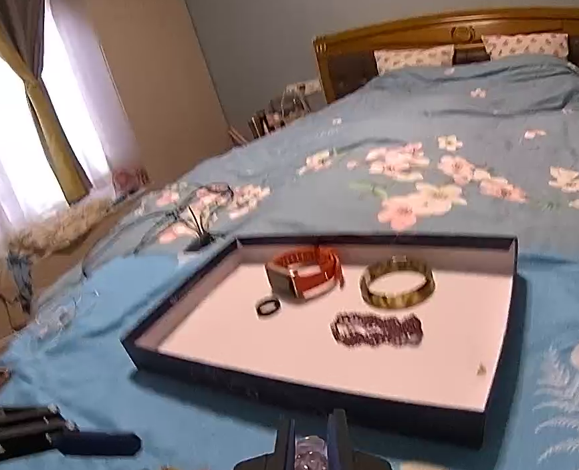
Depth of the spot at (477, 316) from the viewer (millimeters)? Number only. 272
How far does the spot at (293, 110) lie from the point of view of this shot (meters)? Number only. 2.698
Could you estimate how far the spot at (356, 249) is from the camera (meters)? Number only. 0.385
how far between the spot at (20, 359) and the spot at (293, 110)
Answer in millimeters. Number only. 2504
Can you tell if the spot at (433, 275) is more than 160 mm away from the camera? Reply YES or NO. YES
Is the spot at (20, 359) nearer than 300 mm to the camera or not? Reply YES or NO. NO
